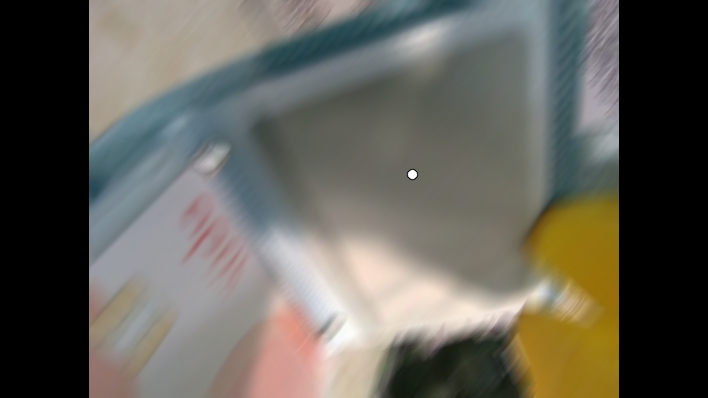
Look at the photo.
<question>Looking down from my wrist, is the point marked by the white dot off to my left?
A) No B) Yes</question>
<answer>A) No</answer>
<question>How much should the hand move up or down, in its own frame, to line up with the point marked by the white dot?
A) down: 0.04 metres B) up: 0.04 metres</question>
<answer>B) up: 0.04 metres</answer>
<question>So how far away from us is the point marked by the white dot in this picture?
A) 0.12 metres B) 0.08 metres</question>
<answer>B) 0.08 metres</answer>
